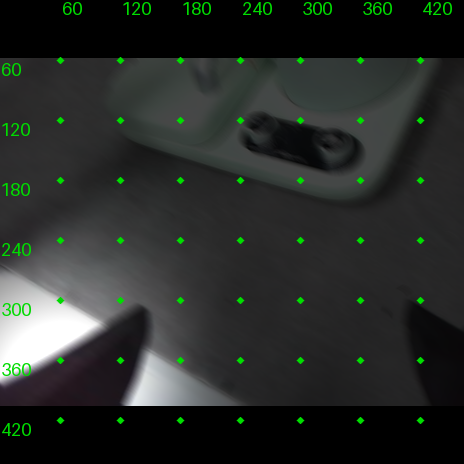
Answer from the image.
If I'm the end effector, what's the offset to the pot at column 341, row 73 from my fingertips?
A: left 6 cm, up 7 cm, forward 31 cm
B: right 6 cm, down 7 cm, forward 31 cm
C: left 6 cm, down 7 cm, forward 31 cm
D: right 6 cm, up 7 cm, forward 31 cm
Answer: D
